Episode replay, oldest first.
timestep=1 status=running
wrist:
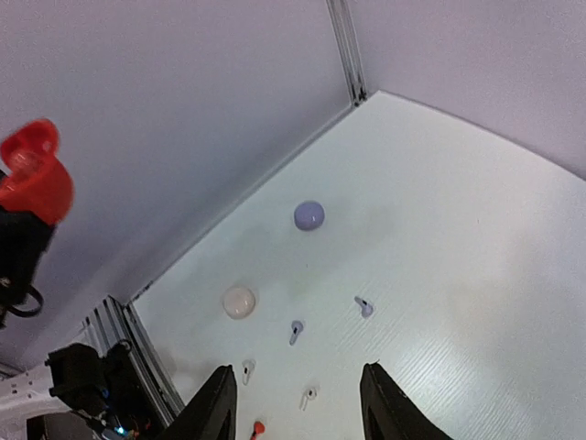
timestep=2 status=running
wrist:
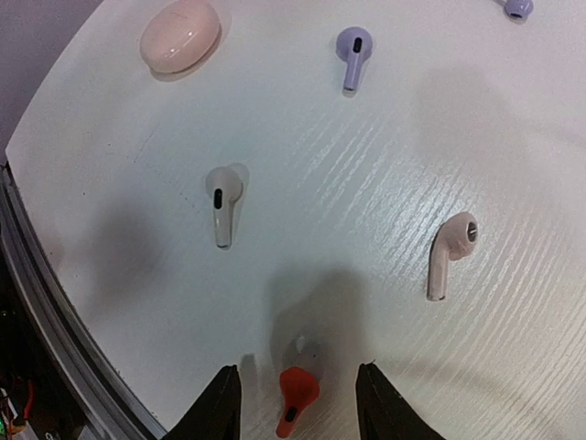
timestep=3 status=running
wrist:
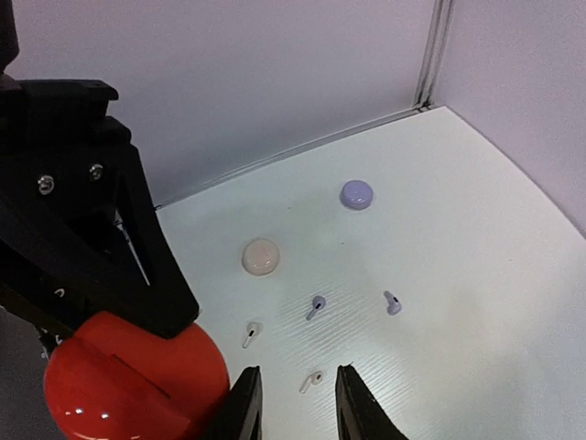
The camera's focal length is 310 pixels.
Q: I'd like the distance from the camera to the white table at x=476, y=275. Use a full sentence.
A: The distance from the camera to the white table at x=476, y=275 comes out to 0.388 m.
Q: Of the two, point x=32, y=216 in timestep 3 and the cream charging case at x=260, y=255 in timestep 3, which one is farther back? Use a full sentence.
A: Of point x=32, y=216 in timestep 3 and the cream charging case at x=260, y=255 in timestep 3, the one farther from the camera is the cream charging case at x=260, y=255 in timestep 3.
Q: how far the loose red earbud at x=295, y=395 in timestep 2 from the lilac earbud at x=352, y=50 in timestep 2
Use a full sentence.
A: The loose red earbud at x=295, y=395 in timestep 2 and the lilac earbud at x=352, y=50 in timestep 2 are 0.139 m apart.
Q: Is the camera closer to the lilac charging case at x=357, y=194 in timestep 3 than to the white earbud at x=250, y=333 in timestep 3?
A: nope
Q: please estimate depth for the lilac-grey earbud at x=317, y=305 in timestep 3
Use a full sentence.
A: The distance from the camera to the lilac-grey earbud at x=317, y=305 in timestep 3 comes out to 0.373 m.
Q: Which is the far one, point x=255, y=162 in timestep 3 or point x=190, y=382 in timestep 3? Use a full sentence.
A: When point x=255, y=162 in timestep 3 and point x=190, y=382 in timestep 3 are compared by camera distance, the farther is point x=255, y=162 in timestep 3.
